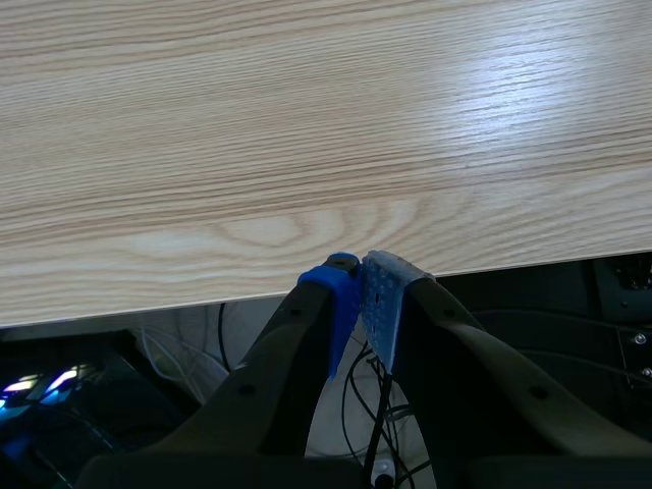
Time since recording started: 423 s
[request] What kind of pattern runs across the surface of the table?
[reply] Wavy wood grain lines
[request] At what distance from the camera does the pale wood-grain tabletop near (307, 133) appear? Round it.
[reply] 18 cm
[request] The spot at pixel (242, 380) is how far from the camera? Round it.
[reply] 7 cm
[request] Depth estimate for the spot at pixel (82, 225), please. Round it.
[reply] 19 cm
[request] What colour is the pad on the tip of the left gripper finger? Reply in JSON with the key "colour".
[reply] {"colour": "blue"}
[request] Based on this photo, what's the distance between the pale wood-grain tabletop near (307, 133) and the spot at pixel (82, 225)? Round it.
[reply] 12 cm
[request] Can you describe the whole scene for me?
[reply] A robot gripper with dark fingers points towards the edge of a bare table, with its fingertips close together. Below the table edge there are loose cables over a light floor, with dark equipment on both sides. Some bright lights show at the lower left.
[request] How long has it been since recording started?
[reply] 423 seconds
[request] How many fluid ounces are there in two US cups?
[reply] There are 16 US fluid ounces in two US cups.
